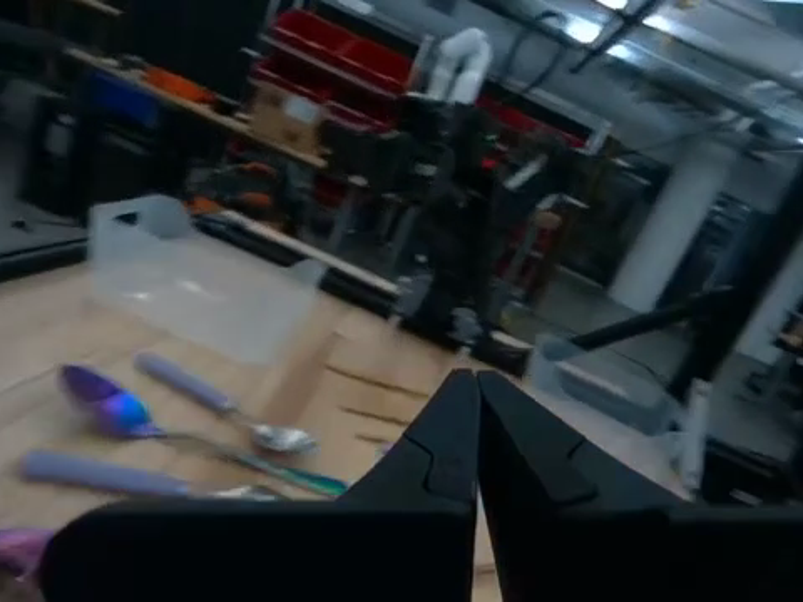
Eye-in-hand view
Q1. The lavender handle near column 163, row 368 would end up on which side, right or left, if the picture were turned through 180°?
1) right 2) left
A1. 1

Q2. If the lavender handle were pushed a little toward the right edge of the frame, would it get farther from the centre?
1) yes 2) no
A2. 2

